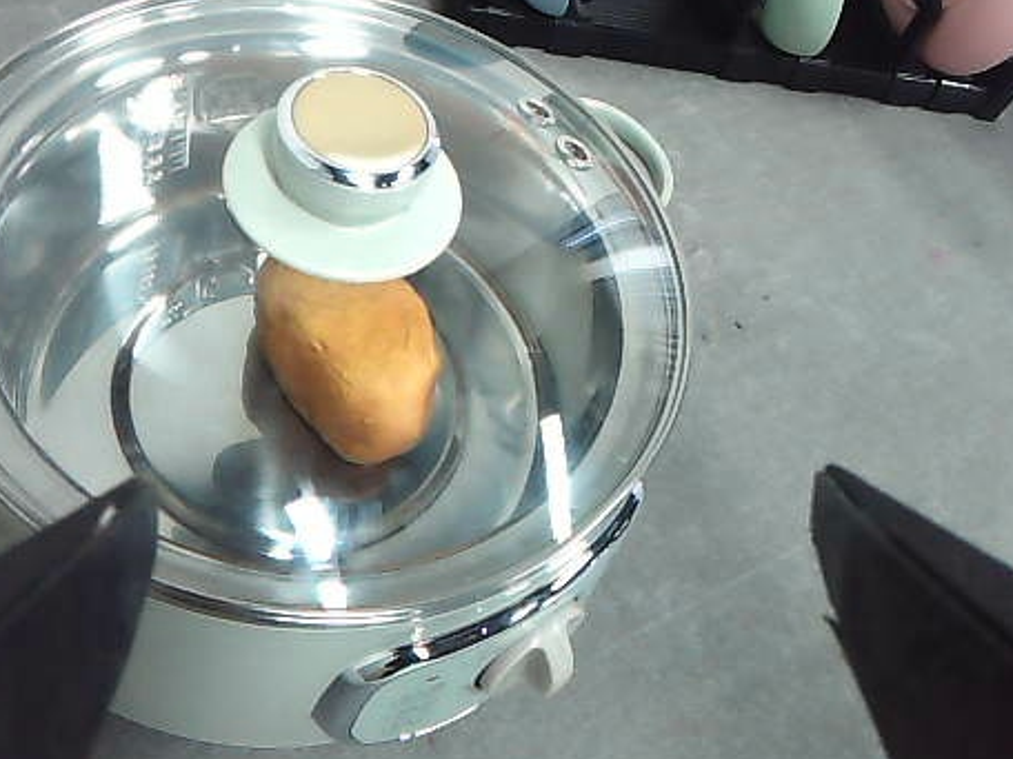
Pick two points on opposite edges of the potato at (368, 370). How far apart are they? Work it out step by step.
Real size ≈ 6.9 cm
Edge pixels: (261, 353), (439, 382)
Size in pixels = sqrt((439 - 261)^2 + (382 - 353)^2) = 180 px
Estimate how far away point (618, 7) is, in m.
0.674
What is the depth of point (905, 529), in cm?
10.8
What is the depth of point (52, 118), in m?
0.339
